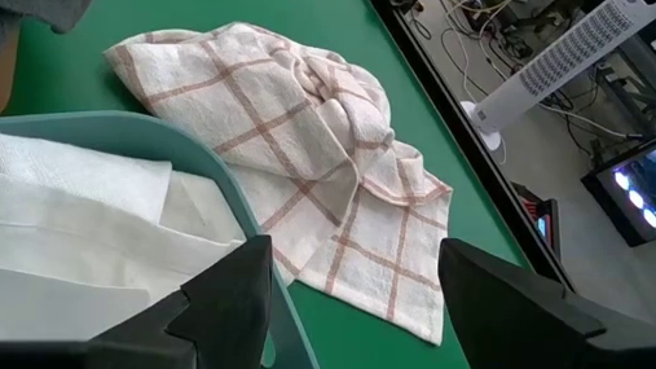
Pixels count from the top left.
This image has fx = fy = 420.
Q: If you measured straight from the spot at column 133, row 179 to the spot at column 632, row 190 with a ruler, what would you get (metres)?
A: That's roughly 2.925 m.
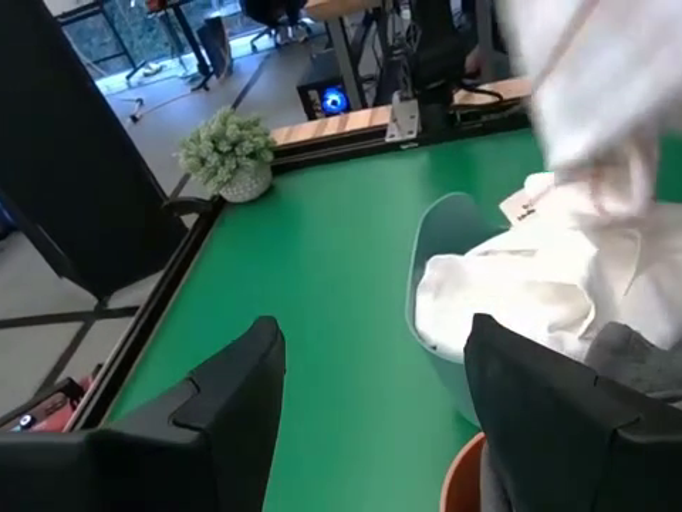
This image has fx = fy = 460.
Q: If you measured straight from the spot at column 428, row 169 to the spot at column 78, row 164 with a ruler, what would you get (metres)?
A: That's roughly 1.637 m.
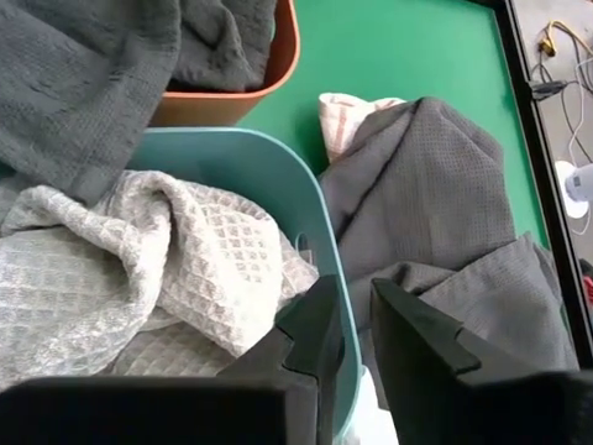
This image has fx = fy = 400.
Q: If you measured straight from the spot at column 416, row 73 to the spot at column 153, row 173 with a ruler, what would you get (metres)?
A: That's roughly 0.398 m.
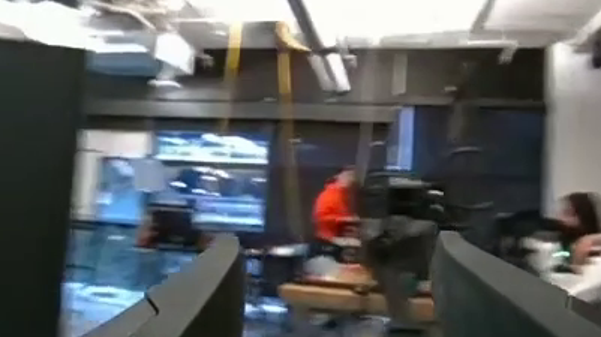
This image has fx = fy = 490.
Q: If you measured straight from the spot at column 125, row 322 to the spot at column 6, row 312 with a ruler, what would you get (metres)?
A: That's roughly 2.025 m.
